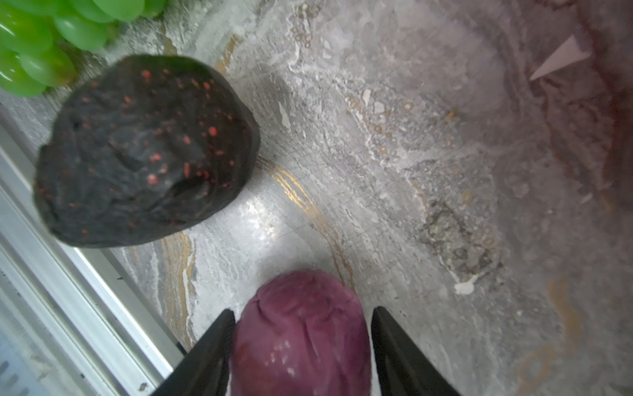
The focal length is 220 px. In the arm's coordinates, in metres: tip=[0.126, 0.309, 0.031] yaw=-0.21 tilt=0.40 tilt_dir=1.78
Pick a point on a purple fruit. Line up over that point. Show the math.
Purple fruit: pixel (302, 337)
Where the gripper would land: (299, 320)
Gap right in the picture ≈ 0.004 m
Gap up in the picture ≈ 0.009 m, after correcting for the viewing angle (in raw pixels, the point is below the landing spot)
Picture right, in the arm's axes = (cos(yaw), sin(yaw)) = (cos(-0.21), sin(-0.21)) = (0.978, -0.208)
Picture up, in the arm's axes = (-sin(yaw), cos(yaw)) = (0.208, 0.978)
Move = gap right · picture right + gap up · picture up = 0.004 · (0.978, -0.208) + 0.009 · (0.208, 0.978) = (0.006, 0.008) m
Target = tip + move = (0.126, 0.309) + (0.006, 0.008) = (0.132, 0.317) m
Distance to move = √(0.006² + 0.008²) = 0.010 m
Lined up to begin with (within 0.02 m)? 0.010 < 0.02, so yes
